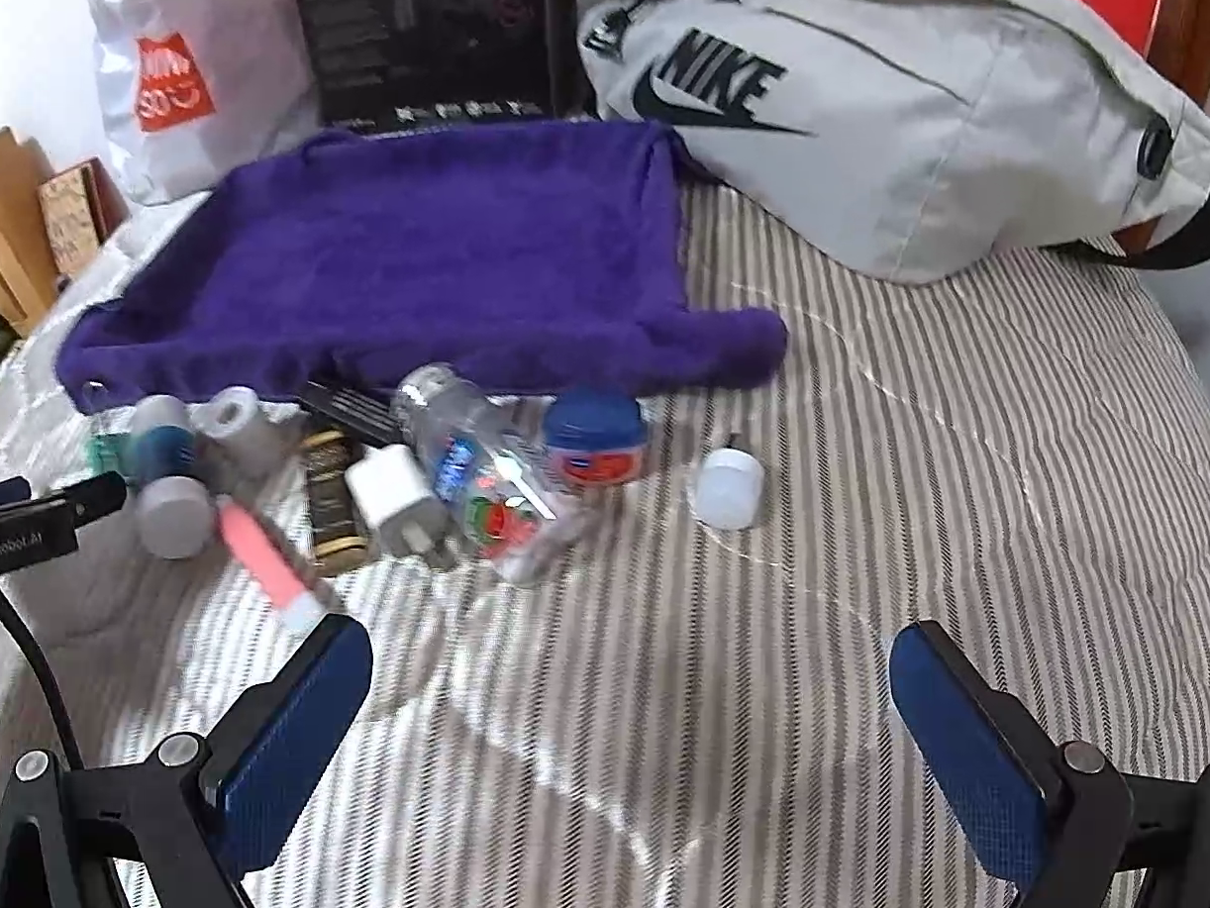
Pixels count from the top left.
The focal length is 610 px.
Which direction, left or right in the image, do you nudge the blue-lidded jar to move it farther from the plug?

right

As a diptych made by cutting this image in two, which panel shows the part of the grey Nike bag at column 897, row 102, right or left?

right

